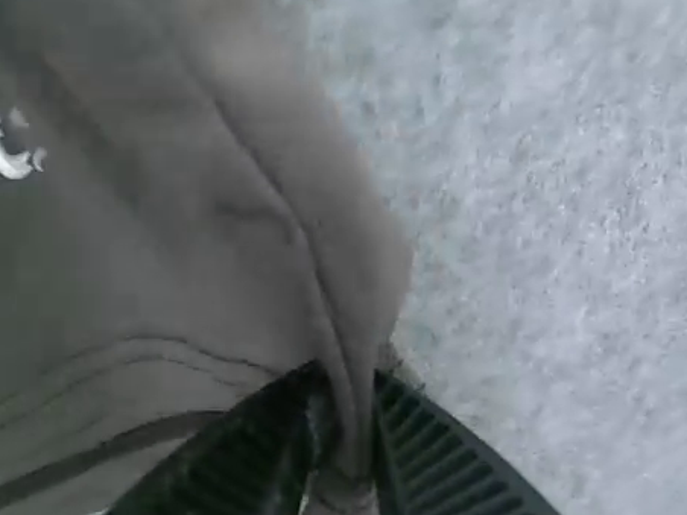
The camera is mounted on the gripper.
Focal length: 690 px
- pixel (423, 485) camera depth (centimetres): 9.8
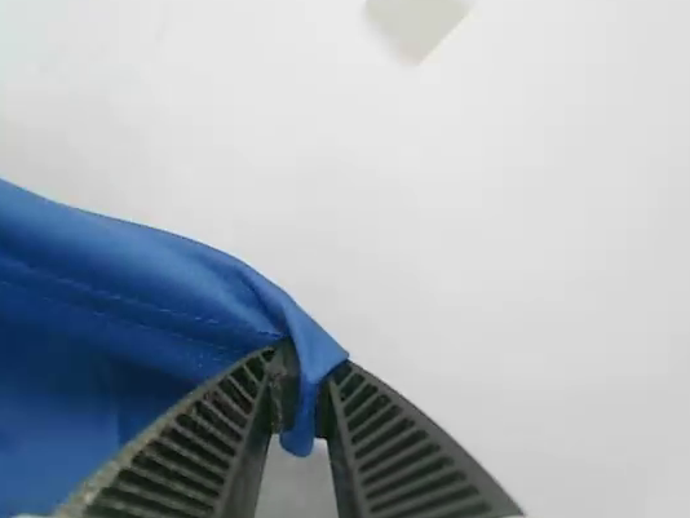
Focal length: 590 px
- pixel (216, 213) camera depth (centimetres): 44.1
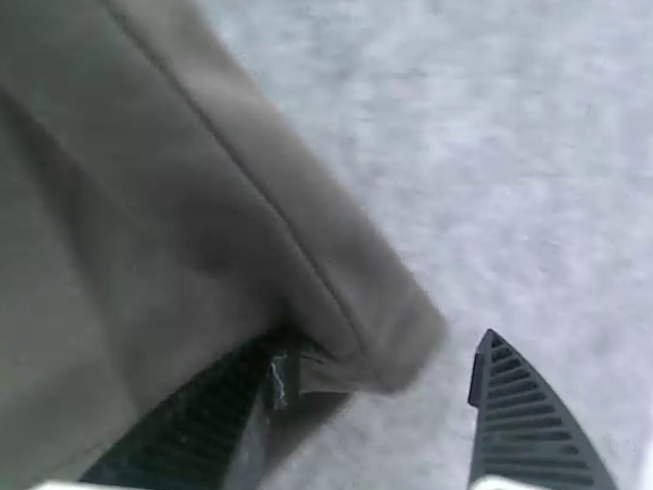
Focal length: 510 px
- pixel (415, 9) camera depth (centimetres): 15.0
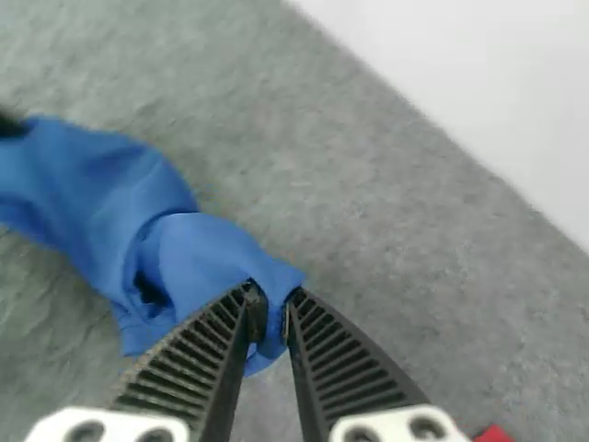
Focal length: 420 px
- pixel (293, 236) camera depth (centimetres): 38.5
